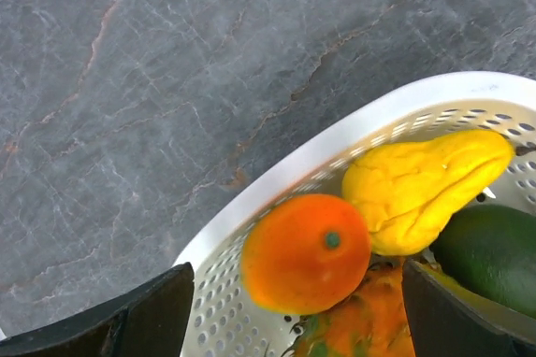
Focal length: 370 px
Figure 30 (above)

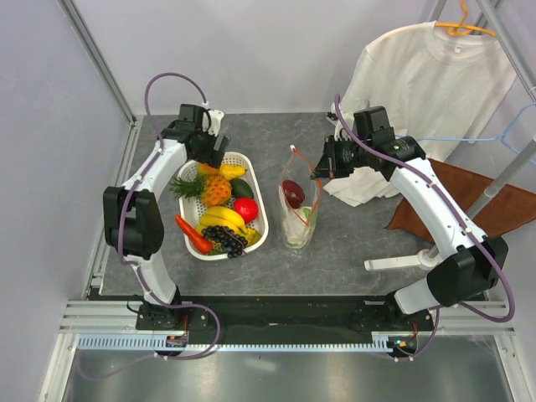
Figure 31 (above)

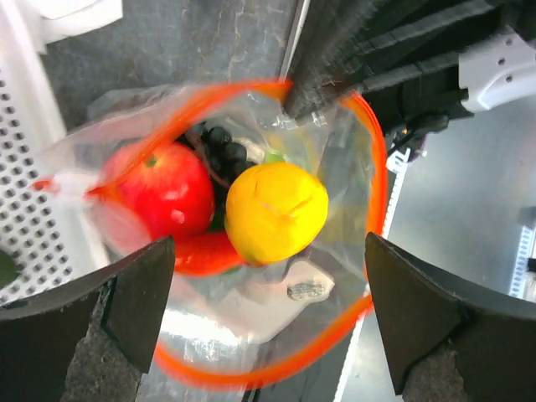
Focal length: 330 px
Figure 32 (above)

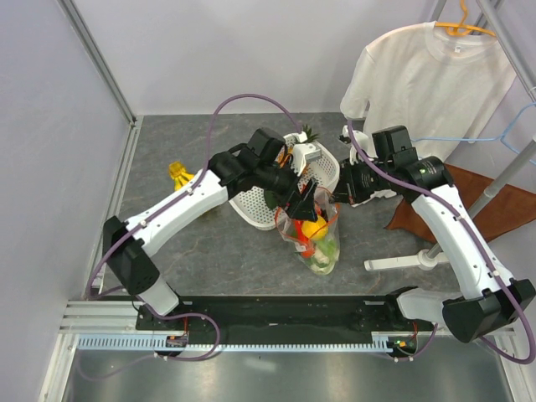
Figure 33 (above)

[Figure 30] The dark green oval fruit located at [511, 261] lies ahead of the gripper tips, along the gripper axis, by twenty-six millimetres.
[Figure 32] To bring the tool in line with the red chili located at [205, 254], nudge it left.
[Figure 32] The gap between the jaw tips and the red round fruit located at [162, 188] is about eighty-five millimetres.
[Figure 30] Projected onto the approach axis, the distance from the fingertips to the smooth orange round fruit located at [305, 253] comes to eight millimetres.
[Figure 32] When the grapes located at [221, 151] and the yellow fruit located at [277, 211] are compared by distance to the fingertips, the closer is the yellow fruit.
